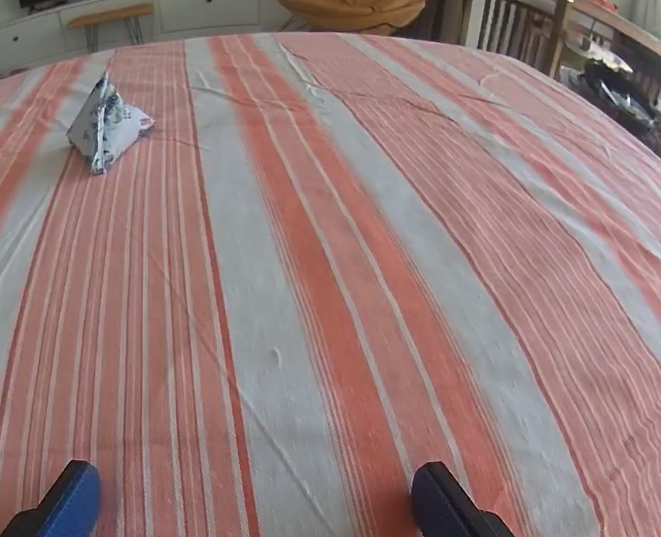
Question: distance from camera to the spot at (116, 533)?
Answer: about 8.9 cm

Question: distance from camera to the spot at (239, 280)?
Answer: about 16.3 cm

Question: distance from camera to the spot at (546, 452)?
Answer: about 12.4 cm

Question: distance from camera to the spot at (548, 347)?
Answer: about 15.9 cm

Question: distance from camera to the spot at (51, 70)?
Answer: about 39.4 cm

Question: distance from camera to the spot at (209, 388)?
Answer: about 12.7 cm

